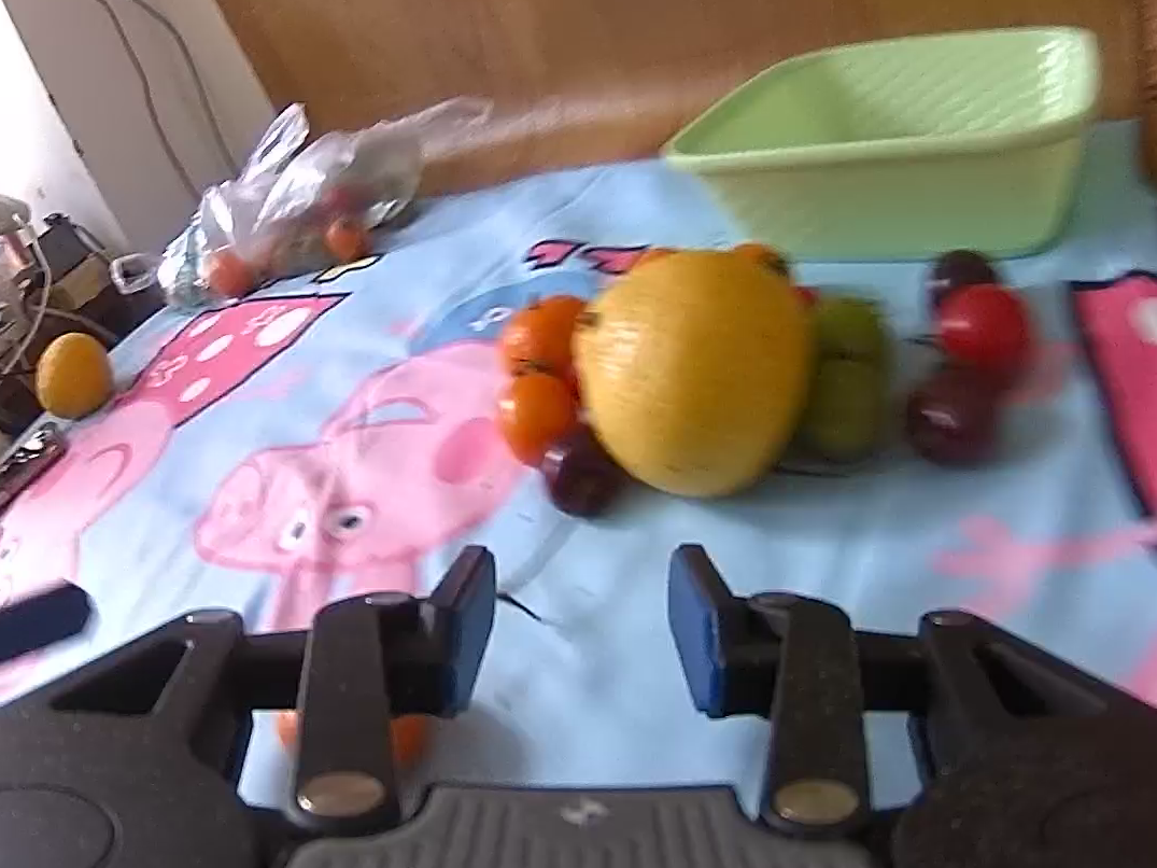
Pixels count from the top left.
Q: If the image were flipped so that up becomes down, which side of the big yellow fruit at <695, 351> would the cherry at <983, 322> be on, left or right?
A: right
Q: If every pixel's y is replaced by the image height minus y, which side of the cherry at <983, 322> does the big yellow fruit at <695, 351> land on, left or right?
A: left
